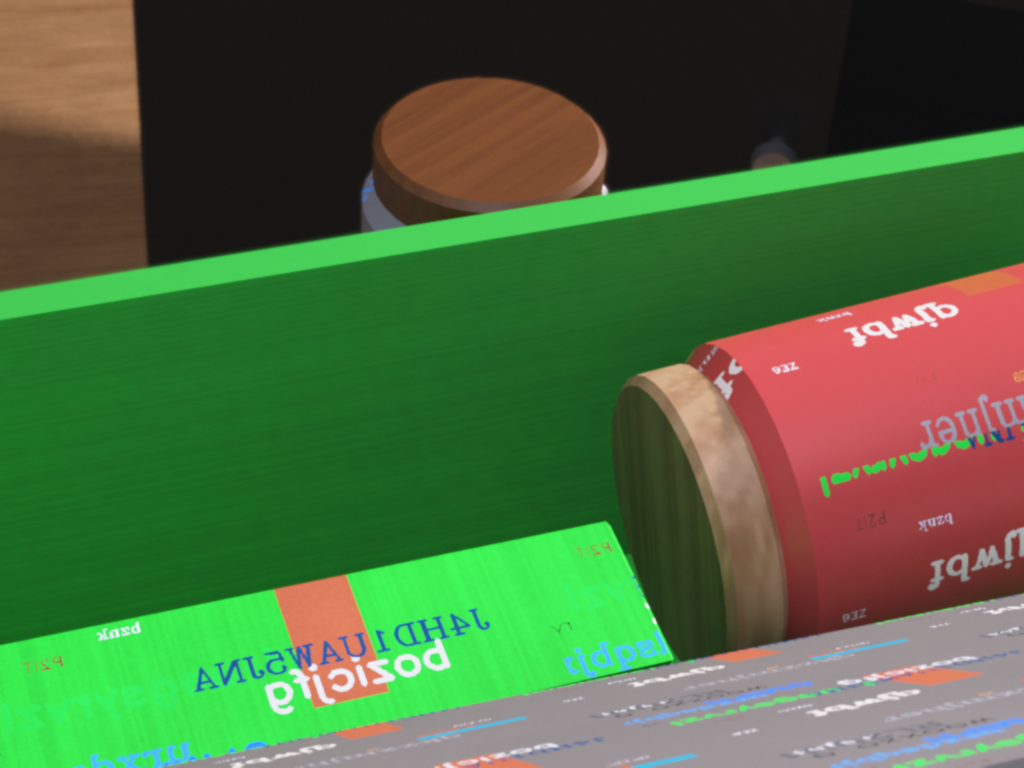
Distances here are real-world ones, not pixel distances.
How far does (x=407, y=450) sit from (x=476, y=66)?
0.835 metres

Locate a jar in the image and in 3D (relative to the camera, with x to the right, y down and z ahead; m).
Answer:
[830,469], at (0.070, 0.019, 0.507)

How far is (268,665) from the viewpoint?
46.4cm

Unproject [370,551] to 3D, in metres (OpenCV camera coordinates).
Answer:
(-0.037, 0.043, 0.596)

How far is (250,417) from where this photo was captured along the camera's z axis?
55.3cm

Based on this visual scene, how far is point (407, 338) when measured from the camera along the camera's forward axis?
0.553 metres

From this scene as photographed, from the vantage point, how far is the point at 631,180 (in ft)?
4.648

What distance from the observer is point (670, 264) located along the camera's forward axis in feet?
1.860

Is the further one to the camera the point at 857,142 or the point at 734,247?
the point at 857,142

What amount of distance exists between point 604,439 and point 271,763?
22.4 centimetres

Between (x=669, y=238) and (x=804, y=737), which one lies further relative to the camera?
(x=669, y=238)

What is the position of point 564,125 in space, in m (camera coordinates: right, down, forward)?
(0.014, -0.067, 0.600)

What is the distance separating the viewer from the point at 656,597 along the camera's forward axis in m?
0.561

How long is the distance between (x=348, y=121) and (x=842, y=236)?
878mm

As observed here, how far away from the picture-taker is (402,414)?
0.569 m

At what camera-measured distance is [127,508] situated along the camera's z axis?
558 millimetres

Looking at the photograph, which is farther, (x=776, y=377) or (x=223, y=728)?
(x=776, y=377)

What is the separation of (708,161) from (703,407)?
35.25 inches
